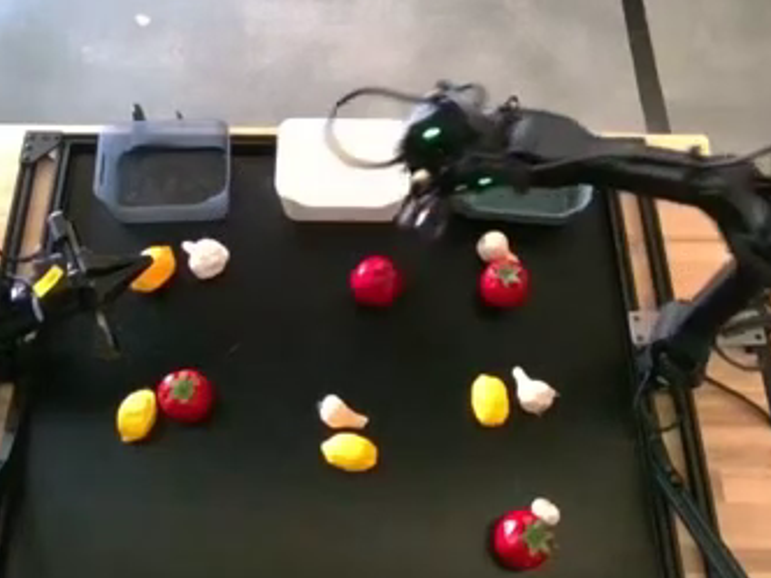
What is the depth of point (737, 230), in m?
0.688
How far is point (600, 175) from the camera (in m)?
0.742
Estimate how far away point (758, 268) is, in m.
0.699
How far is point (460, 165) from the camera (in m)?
0.866
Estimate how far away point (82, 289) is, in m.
0.877
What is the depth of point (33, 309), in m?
0.859
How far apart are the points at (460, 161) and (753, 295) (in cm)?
34.0
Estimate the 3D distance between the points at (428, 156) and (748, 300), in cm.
37.9
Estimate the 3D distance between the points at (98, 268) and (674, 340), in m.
0.702
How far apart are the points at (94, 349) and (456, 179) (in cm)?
46.9
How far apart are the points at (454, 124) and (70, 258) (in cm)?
47.4
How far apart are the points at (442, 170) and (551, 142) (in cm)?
15.7
